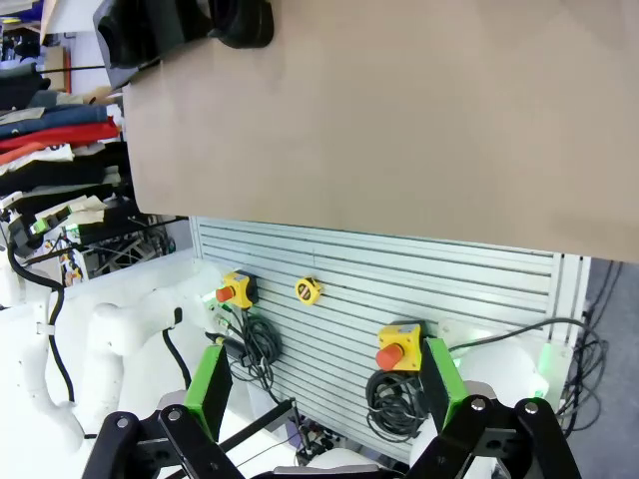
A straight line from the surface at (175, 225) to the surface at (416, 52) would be 3027mm long.
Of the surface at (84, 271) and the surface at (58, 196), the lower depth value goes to the surface at (58, 196).
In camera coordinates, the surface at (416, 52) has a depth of 379mm.
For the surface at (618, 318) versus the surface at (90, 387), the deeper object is the surface at (618, 318).
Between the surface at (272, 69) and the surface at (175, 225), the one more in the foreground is the surface at (272, 69).
